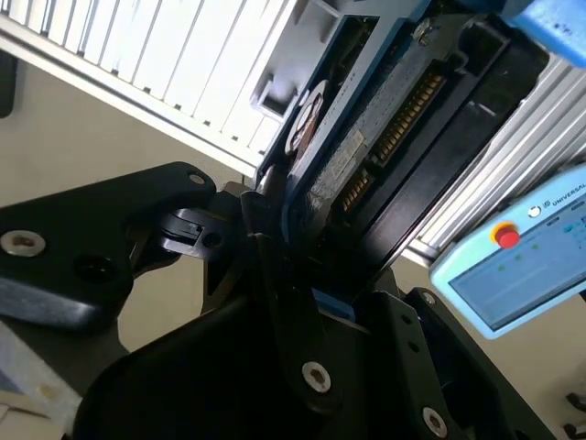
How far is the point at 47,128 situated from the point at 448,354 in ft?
4.917

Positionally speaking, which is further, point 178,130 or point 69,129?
point 69,129

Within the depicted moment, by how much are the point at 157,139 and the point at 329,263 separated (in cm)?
129.7

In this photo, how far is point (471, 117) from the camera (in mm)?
82

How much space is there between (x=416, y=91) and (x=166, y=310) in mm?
1670

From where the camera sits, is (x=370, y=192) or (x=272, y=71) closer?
(x=370, y=192)

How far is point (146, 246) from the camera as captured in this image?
3.68 inches

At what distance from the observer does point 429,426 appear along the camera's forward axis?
0.066m

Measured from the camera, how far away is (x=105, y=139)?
126.4 centimetres

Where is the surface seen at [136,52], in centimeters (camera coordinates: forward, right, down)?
(42.1, -18.4, -20.0)

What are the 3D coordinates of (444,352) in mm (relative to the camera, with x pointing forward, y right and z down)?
(102, 43, 37)

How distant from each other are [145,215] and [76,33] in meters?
0.445

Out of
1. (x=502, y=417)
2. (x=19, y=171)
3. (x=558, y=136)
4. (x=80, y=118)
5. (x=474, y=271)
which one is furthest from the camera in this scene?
(x=19, y=171)

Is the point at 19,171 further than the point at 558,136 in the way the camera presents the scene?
Yes

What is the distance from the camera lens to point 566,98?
18.17 inches

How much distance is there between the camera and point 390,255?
99 millimetres

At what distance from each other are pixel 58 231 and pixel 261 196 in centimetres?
6.4

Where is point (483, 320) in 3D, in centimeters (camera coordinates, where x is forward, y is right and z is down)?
(60.9, 32.3, 16.5)

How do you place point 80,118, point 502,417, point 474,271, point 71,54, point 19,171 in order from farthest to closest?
point 19,171 → point 80,118 → point 474,271 → point 71,54 → point 502,417

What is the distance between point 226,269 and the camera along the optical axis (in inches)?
4.20

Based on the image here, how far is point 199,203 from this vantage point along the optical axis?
102mm

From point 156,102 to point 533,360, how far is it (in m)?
2.350

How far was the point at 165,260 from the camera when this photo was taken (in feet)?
0.319
